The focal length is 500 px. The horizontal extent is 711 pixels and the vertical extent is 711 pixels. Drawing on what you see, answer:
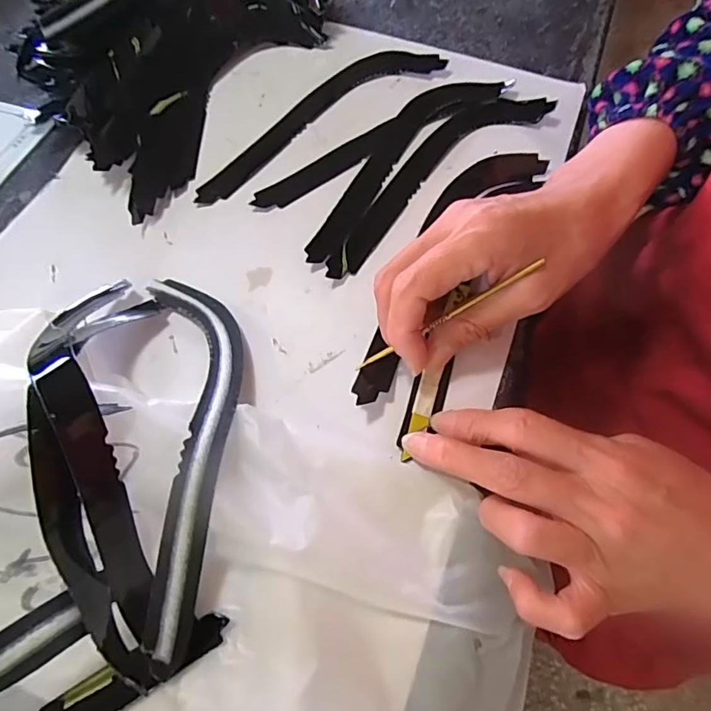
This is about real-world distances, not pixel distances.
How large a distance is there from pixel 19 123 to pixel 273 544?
35.4 cm

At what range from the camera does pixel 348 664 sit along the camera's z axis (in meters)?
0.199

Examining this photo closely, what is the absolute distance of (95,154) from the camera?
0.316 m

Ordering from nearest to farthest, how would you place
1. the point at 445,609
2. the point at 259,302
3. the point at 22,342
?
1. the point at 445,609
2. the point at 22,342
3. the point at 259,302

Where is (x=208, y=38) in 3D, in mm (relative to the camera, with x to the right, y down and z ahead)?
(-110, -237, 373)

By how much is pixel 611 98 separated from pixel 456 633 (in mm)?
302

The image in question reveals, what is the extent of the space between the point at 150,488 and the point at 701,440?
31.1cm

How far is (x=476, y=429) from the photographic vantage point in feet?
0.767

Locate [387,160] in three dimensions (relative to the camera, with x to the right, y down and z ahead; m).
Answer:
(0.022, -0.131, 0.336)

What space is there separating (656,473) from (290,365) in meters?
0.178

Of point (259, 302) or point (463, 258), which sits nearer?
point (463, 258)

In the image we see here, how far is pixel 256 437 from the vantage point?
9.13 inches

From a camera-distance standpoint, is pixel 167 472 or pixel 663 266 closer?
pixel 167 472

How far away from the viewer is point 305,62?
39.2 cm

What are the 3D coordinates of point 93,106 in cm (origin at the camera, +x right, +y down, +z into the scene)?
(-16.9, -16.1, 32.2)

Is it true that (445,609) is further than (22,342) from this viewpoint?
No

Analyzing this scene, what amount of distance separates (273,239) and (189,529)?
0.178 metres

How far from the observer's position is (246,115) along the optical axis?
36.3 centimetres

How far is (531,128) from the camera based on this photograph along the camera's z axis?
0.350 m

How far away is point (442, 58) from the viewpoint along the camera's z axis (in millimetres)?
377

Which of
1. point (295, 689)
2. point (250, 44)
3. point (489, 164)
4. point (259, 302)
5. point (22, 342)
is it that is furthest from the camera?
point (250, 44)

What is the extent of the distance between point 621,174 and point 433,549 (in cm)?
20.2

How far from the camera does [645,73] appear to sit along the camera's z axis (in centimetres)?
27.0
